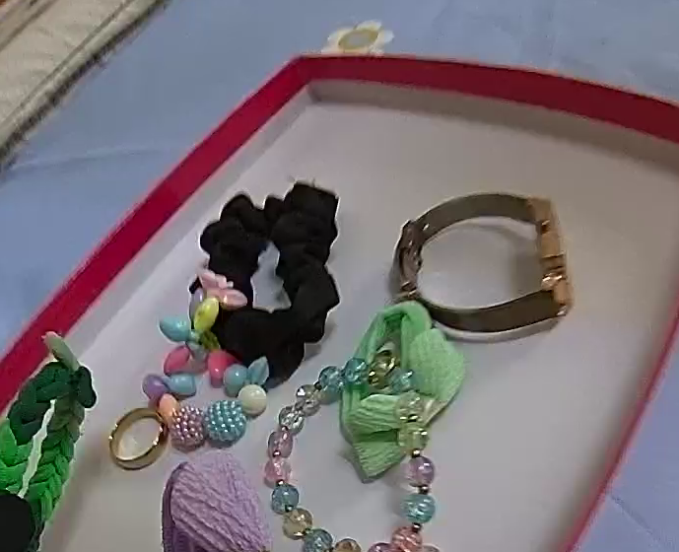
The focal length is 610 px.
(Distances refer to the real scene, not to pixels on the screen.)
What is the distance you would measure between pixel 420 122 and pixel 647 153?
103 mm

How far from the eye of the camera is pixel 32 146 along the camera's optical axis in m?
0.449

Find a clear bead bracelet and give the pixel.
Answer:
[354,480]

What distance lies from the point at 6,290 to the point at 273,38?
238 millimetres

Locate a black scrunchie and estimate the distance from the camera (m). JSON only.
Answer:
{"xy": [290, 272], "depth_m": 0.209}

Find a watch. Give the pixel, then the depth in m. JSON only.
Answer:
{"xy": [488, 272], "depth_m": 0.207}

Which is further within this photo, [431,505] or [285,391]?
[285,391]

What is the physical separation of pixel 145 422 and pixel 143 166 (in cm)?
18.6

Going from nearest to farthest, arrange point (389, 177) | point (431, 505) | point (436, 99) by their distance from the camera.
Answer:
point (431, 505)
point (389, 177)
point (436, 99)

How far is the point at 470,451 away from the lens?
16.3 cm

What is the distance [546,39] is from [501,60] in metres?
0.031

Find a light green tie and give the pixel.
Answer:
[399, 389]

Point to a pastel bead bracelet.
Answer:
(202, 381)

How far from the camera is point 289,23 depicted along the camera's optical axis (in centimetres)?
40.4

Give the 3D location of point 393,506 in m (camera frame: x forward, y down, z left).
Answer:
(0.158, 0.062, -0.016)

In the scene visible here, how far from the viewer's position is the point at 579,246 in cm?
20.2

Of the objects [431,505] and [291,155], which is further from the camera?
[291,155]

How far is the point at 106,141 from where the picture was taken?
389 mm

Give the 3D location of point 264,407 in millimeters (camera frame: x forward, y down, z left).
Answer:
(193, 43, 24)

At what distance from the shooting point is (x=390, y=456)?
16.1cm

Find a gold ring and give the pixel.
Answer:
(141, 438)

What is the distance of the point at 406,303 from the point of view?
0.190 meters

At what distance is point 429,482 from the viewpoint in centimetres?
14.4
